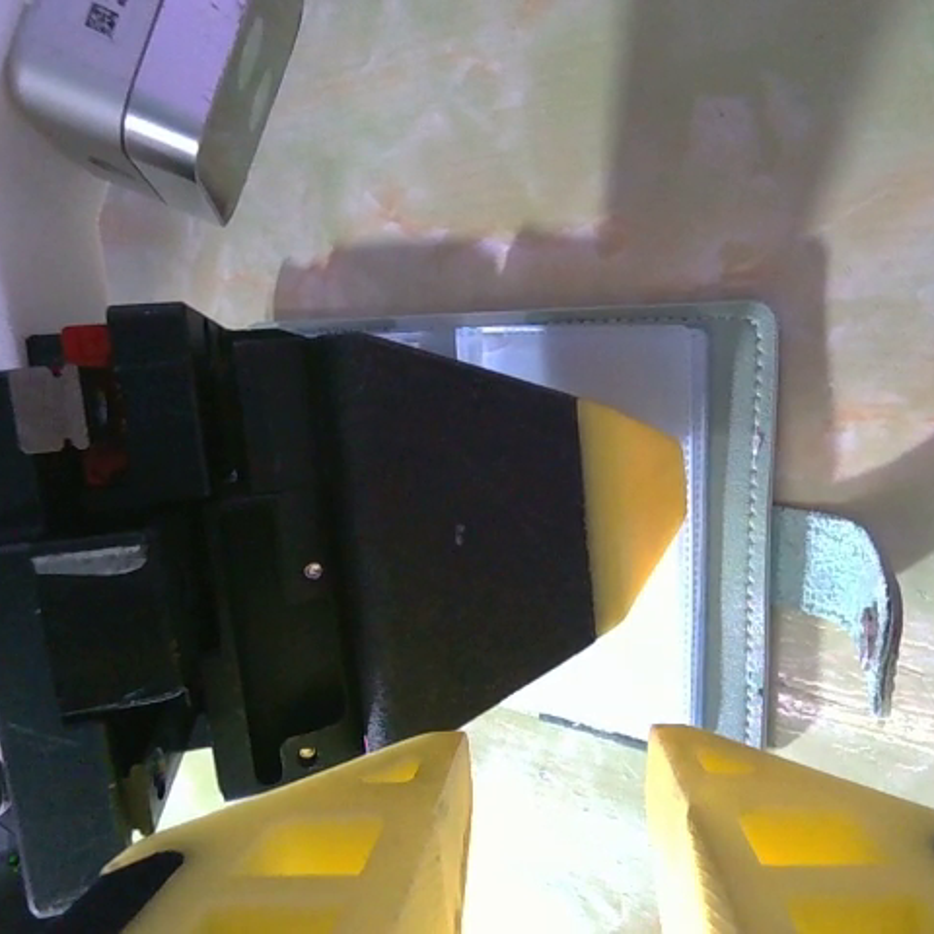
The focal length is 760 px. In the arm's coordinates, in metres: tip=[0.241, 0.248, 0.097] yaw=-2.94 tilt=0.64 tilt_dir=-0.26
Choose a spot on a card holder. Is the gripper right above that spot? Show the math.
Card holder: pixel (734, 489)
Going straight down, the gripper lands at: (766, 589)
Gap right in the image ≈ -0.007 m
Gap up in the image ≈ 0.021 m
Image right, in the arm's axes = (cos(yaw), sin(yaw)) = (cos(-2.94), sin(-2.94)) = (-0.980, -0.200)
Image up, in the arm's axes = (-sin(yaw), cos(yaw)) = (0.200, -0.980)
Move = gap right × image right + gap up × image up = -0.007 × (-0.980, -0.200) + 0.021 × (0.200, -0.980) = (0.011, -0.019) m
Target = tip + move = (0.241, 0.248) + (0.011, -0.019) = (0.252, 0.229) m
Distance to move = √(0.011² + (-0.019)²) = 0.022 m
Lined up (within 0.02 m)? 0.022 ≥ 0.02, so no
